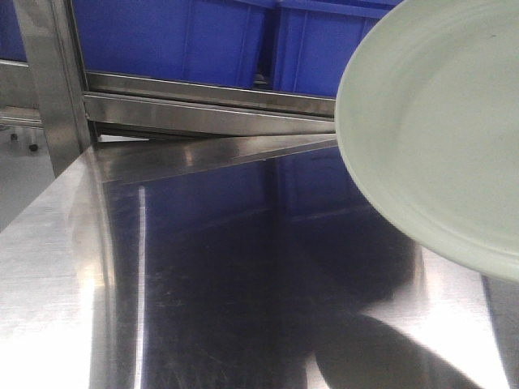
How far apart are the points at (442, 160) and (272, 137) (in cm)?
42.4
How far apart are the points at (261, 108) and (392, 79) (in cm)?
40.5
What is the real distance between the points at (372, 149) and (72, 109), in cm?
50.6
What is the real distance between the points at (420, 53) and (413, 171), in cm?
9.9
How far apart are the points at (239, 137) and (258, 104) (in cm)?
6.9
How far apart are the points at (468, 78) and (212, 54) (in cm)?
54.1
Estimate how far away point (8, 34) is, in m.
0.65
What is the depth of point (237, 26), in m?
0.71
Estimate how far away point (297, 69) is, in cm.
69.0
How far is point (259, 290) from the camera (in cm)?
29.4
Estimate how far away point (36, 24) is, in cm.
55.7
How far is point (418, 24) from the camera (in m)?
0.29
